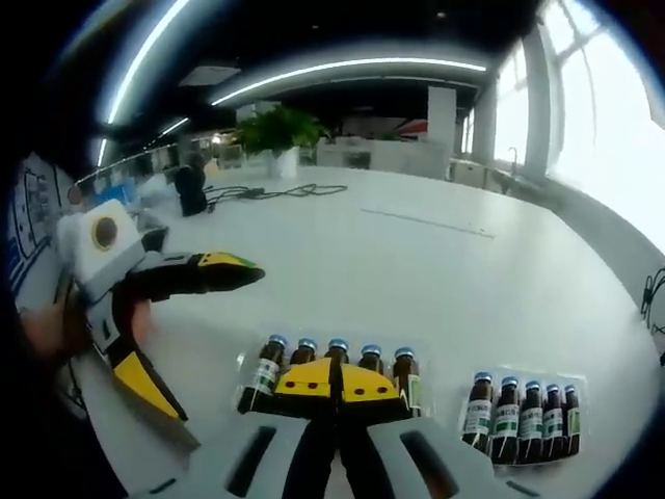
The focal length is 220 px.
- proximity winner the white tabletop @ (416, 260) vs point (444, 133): The white tabletop @ (416, 260)
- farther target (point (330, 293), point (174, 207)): Point (174, 207)
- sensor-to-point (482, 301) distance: 21.2 centimeters
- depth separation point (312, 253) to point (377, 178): 51.8 centimeters
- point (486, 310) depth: 20.0 centimeters
